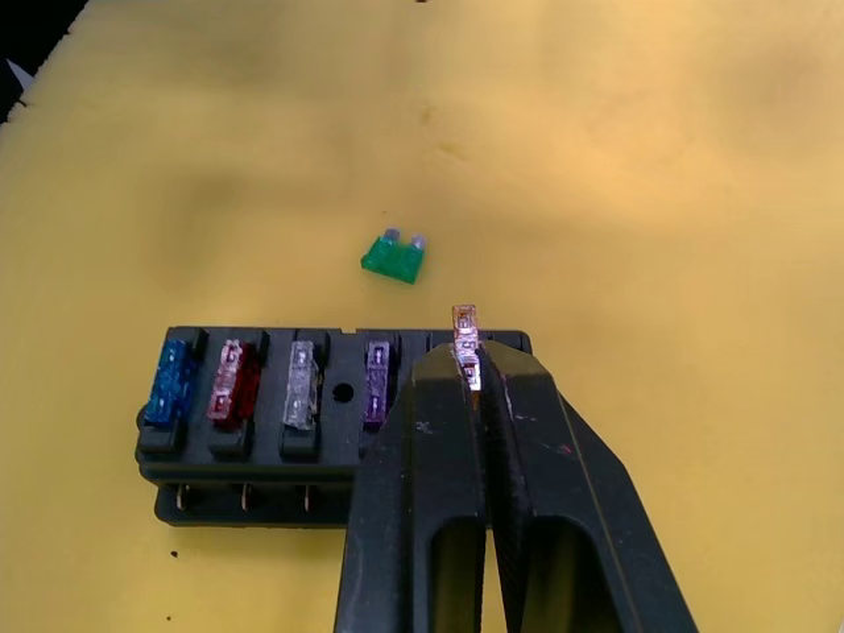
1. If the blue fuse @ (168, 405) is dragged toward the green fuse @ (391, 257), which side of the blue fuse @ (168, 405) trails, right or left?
Left.
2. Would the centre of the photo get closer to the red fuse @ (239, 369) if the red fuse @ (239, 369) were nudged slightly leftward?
No.
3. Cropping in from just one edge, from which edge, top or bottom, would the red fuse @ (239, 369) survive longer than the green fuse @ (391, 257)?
Top.
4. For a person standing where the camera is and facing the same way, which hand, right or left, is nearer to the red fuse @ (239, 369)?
Left.
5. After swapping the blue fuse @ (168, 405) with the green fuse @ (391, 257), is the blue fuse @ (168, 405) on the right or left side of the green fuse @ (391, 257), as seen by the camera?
Right.
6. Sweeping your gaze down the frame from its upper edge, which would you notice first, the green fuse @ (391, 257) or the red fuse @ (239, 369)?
The green fuse.
